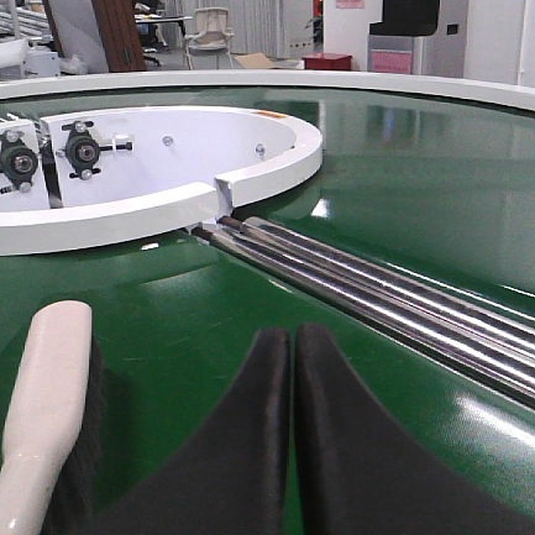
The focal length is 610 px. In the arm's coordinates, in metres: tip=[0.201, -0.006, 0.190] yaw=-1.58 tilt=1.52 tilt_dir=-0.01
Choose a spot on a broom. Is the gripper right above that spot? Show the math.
Broom: pixel (46, 400)
Going straight down, the gripper lands at: (288, 370)
Error right in the image: about -0.118 m
Error up in the image: about 0.150 m (as if seen from straight overhead; perspective puts the point's pixel below the landing spot)
Image right, in the arm's axes = (cos(yaw), sin(yaw)) = (cos(-1.58), sin(-1.58)) = (-0.009, -1.000)
Image up, in the arm's axes = (-sin(yaw), cos(yaw)) = (1.000, -0.009)
Move = error right * image right + error up * image up = -0.118 * (-0.009, -1.000) + 0.150 * (1.000, -0.009) = (0.151, 0.117) m
Target = tip + move = (0.201, -0.006) + (0.151, 0.117) = (0.352, 0.111) m
Length of the move = sqrt(0.151^2 + 0.117^2) = 0.191 m
Lined up (within 0.02 m)? 0.191 >= 0.02, so no
